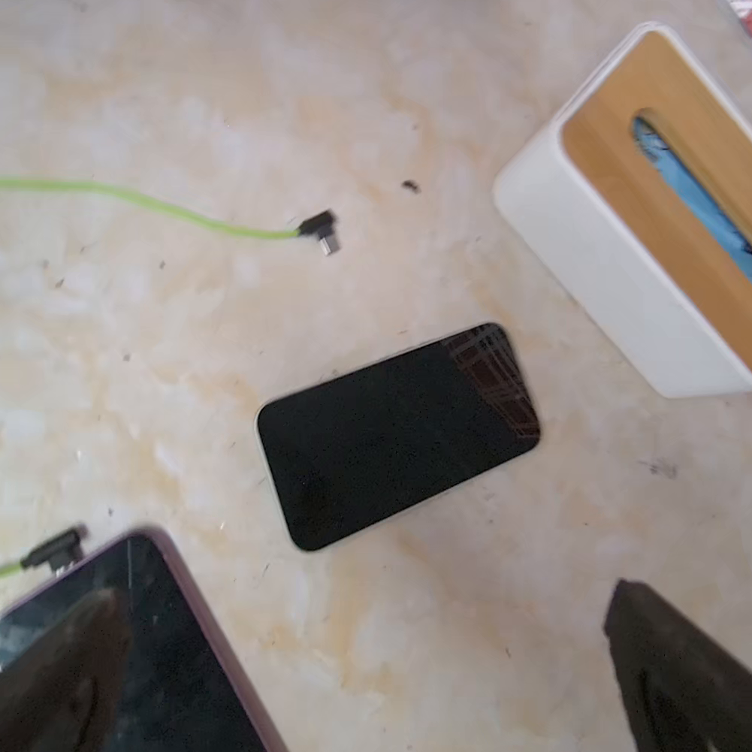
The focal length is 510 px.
| d(the phone at x=373, y=440, the black plug at x=318, y=224) | 11.2 cm. |
| object length the phone at x=373, y=440 | 14.9 cm. |
